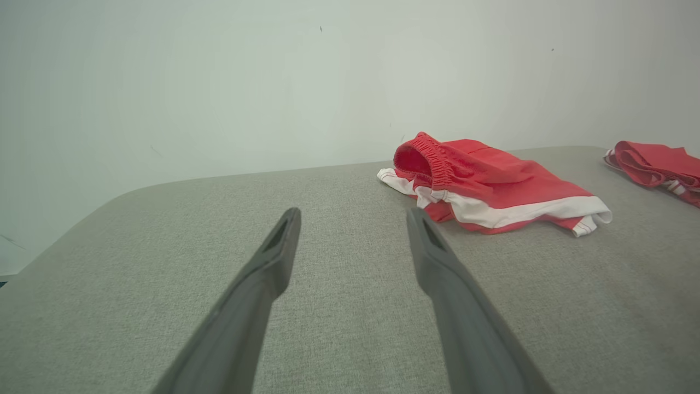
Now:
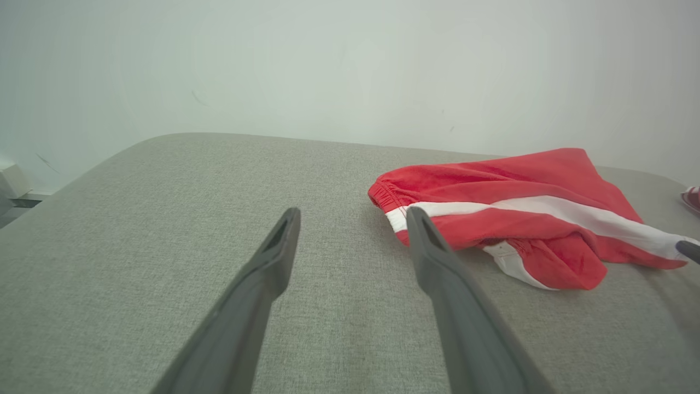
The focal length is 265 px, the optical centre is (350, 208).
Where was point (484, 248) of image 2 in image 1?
hidden
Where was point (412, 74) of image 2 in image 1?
[353, 98]
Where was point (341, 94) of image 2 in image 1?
[293, 127]
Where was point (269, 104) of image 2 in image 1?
[228, 147]
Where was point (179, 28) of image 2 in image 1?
[131, 92]
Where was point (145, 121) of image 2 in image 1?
[109, 183]
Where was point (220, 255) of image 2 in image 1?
[196, 284]
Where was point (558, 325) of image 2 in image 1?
[495, 282]
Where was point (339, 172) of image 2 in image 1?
[297, 194]
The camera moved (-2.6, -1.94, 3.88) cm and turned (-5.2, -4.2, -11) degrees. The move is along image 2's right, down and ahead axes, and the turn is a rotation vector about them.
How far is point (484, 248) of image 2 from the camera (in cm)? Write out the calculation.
In image 1: hidden, so can't triangulate
Depth ≈ 24.2 cm
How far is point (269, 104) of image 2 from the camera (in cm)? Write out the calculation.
In image 1: (228, 147)
Lens distortion: small
Corrected for the turn = (228, 147) rotated by (5.2, 4.2, 11) degrees = (264, 103)
Parallax in x = 264 - 269 = -5 px, too small to triangulate
Depth ≈ 60.0 cm
